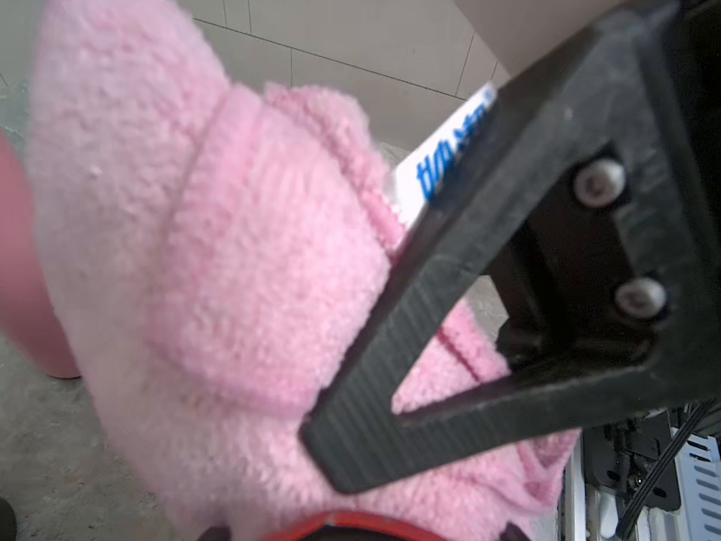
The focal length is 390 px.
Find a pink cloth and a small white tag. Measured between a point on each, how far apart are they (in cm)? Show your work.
Pink cloth: pixel (222, 232), depth ≈ 5.6 cm
Small white tag: pixel (421, 173), depth ≈ 7.0 cm
Gap in the image plane ≈ 3.3 cm
Depth gap = 7.0 - 5.6 = 1.4 cm
Straight-line distance = √(gap in the image plane² + depth gap²) = √(3.3² + 1.4²) = 3.6 cm
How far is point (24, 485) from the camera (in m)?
0.261
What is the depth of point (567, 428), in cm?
7.5
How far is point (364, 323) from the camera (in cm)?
6.4
